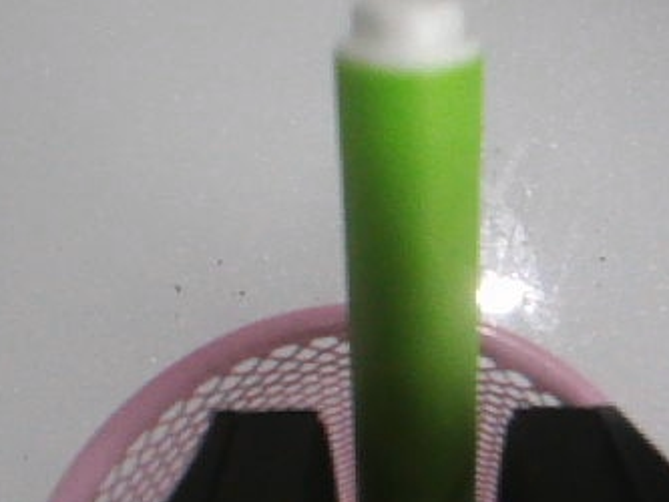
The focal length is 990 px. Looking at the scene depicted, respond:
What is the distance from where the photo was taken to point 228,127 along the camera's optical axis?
0.980 ft

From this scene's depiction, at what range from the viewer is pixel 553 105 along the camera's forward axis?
29.5cm

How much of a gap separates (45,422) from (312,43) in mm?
141

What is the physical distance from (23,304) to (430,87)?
20.8 cm

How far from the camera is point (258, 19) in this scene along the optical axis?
322 mm

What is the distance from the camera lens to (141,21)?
12.79 inches

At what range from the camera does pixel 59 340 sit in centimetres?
26.3

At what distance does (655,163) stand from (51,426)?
0.586ft

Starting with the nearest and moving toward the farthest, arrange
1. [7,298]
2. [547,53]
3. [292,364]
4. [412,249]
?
[412,249] → [292,364] → [7,298] → [547,53]

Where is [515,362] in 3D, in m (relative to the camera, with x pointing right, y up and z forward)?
(0.029, -0.018, 0.159)

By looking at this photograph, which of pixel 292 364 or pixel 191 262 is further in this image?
pixel 191 262

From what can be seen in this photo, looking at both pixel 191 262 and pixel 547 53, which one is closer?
pixel 191 262

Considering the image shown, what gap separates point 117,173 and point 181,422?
0.120 meters

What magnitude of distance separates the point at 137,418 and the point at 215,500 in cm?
8.4

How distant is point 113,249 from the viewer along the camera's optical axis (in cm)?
27.7

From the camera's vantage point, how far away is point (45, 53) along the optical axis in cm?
31.9

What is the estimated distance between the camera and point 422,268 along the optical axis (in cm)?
9.4

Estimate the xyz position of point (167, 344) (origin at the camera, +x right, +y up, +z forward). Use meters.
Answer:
(-0.043, -0.024, 0.260)

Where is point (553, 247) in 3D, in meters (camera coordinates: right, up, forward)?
(0.060, 0.001, 0.268)

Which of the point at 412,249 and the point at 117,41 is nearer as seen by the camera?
the point at 412,249

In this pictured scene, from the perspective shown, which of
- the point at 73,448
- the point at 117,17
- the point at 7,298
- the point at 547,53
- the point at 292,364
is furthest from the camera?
the point at 117,17

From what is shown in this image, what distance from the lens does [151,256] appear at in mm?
276
